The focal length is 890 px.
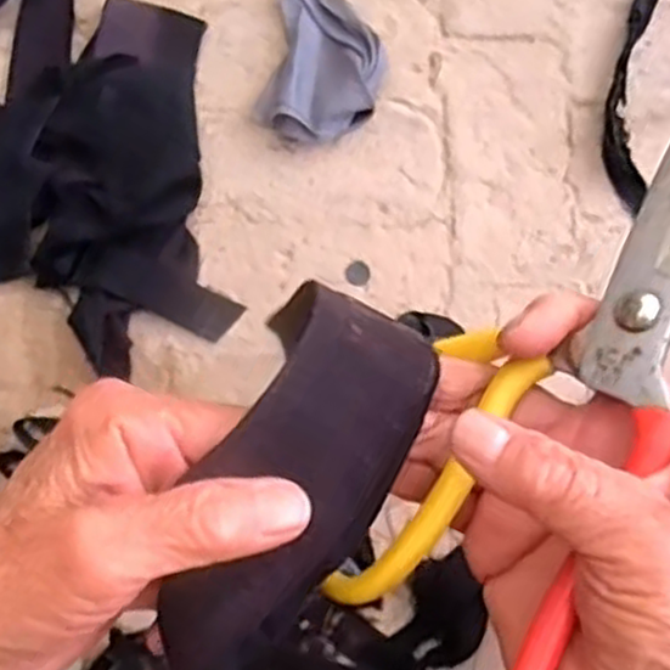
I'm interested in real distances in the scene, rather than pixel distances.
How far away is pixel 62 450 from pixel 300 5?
0.699 m

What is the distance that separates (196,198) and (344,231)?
137 millimetres

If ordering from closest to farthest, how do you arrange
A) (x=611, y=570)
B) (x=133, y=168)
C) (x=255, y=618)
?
(x=611, y=570) < (x=255, y=618) < (x=133, y=168)

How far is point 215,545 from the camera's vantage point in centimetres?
23.4

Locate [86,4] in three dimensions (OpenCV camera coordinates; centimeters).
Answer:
(-24.2, -32.3, 86.3)

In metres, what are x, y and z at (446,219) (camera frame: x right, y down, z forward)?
(0.100, -0.103, 0.805)

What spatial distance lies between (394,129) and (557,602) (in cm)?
64.4

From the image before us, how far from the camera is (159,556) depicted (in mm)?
230

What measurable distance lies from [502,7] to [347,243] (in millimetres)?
286

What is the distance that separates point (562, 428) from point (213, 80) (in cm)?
66.7

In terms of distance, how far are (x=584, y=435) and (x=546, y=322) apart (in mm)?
36

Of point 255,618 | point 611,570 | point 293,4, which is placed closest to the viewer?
point 611,570

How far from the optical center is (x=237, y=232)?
31.59 inches

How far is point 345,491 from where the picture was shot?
252 mm

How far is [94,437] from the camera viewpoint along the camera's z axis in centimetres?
24.2

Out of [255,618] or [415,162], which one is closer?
[255,618]

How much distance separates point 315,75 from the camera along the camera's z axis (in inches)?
32.36

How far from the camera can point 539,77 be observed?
840 millimetres

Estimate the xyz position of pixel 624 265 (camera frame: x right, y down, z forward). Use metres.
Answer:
(0.085, -0.020, 0.267)

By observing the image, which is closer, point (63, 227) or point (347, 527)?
point (347, 527)

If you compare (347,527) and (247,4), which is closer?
(347,527)

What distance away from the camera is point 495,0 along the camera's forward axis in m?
0.872

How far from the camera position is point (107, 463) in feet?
0.797
